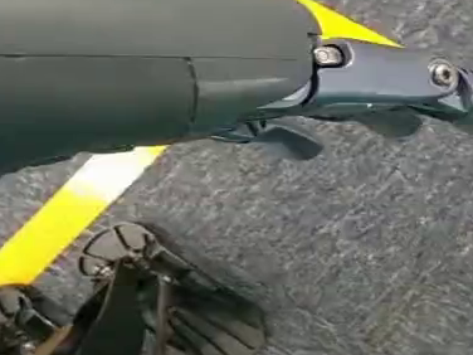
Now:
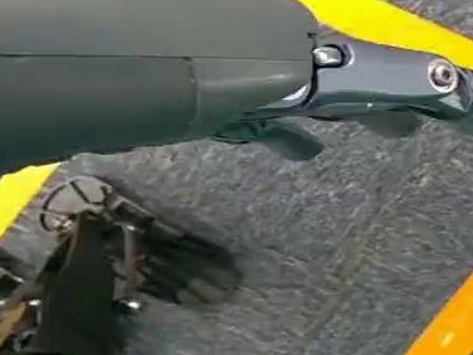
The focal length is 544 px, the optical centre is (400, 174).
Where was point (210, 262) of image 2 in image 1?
[239, 318]
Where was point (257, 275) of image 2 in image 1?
[285, 335]
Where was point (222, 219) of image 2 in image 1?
[257, 275]
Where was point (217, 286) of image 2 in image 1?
[243, 343]
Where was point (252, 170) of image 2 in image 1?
[294, 227]
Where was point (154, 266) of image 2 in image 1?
[182, 318]
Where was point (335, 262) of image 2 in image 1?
[366, 327]
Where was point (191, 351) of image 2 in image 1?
out of view
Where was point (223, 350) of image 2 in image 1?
out of view
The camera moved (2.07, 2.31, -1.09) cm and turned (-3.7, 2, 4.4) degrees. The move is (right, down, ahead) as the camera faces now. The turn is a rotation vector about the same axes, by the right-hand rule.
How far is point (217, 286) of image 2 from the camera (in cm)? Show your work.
In image 1: (243, 343)
Lens distortion: small
Corrected for the turn = (243, 343) rotated by (3.7, -2, -4.4) degrees = (237, 319)
Parallax in y = 319 − 286 = 33 px
Pixels from centre = 319 − 174 = 145 px
Depth = (focal length × move down − pixels from centre × move ahead) ÷ parallax = (544 × 2.31 − 145 × (-1.09)) ÷ 33 = (1256.64 − (-158.05)) ÷ 33 = 1414.69 ÷ 33 = 42.9 cm
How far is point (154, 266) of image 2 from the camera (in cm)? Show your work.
In image 1: (182, 318)
Lens distortion: small
Corrected for the turn = (182, 318) rotated by (3.7, -2, -4.4) degrees = (174, 300)
Parallax in y = 300 − 266 = 34 px
Pixels from centre = 300 − 174 = 126 px
Depth = (focal length × move down − pixels from centre × move ahead) ÷ parallax = (544 × 2.31 − 126 × (-1.09)) ÷ 34 = (1256.64 − (-137.34)) ÷ 34 = 1393.98 ÷ 34 = 41.0 cm
